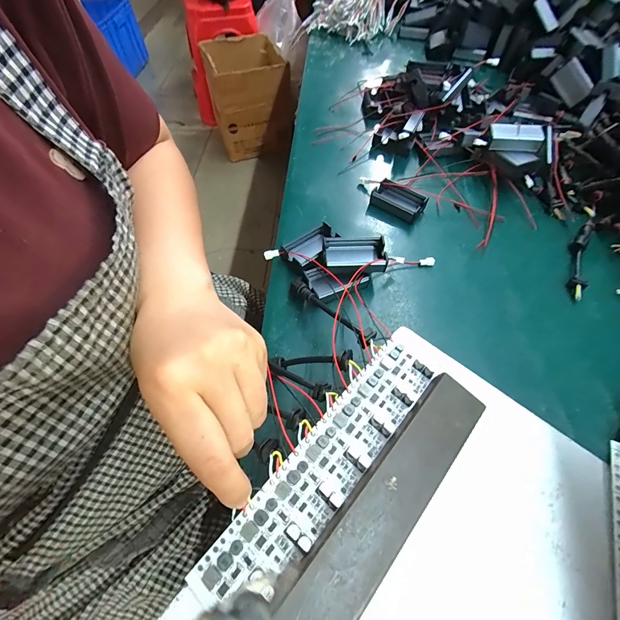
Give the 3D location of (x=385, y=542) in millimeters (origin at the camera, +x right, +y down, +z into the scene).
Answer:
(35, 108, 149)

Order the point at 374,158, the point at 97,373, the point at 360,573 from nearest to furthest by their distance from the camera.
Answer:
the point at 360,573 → the point at 97,373 → the point at 374,158

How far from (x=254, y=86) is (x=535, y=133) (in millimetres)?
1262

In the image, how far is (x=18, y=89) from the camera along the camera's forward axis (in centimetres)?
14.3

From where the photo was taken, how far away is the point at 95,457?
24.2 centimetres

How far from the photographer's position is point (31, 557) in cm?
23.6

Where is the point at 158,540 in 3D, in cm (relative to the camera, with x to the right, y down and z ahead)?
(-12.8, 19.4, 26.9)

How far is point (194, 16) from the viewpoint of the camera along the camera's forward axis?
1.311m

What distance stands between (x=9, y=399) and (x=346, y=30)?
0.690m

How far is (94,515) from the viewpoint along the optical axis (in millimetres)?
252

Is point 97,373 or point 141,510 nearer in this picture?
point 97,373

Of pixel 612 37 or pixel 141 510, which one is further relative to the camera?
pixel 612 37

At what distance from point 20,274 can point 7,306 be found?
0.048 feet

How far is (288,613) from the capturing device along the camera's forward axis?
0.439ft

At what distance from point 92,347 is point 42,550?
0.659 ft

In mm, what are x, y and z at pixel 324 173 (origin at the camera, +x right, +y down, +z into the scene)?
(16, -156, 366)

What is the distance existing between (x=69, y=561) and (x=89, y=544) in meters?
0.018

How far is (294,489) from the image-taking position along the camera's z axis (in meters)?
0.170

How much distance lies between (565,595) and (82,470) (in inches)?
11.94

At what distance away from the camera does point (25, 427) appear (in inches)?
5.76

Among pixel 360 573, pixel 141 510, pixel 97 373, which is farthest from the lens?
pixel 141 510

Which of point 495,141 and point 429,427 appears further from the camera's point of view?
point 495,141

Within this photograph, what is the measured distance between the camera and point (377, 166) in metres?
0.385
